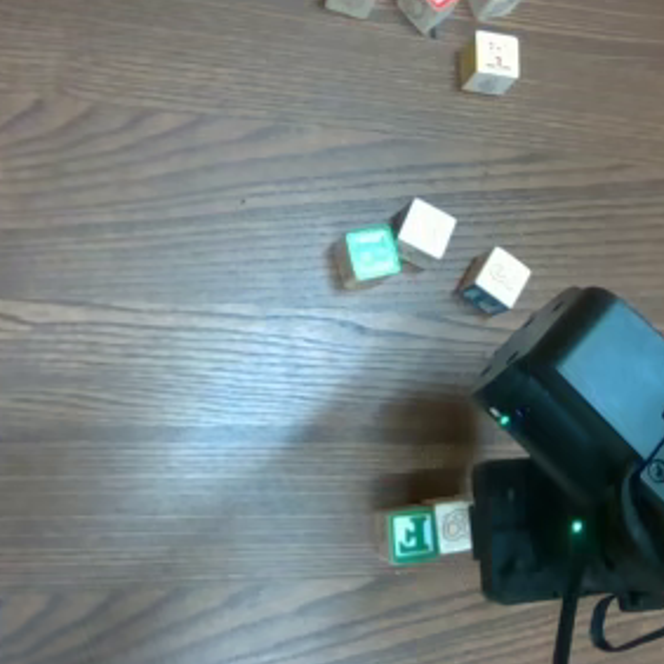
- Teleop here, how wide is the white block @ x=490, y=55 so I can set the jaws?
- roughly 4 cm
- If I'm looking through this camera, how far away is the white block @ x=490, y=55?
- roughly 51 cm
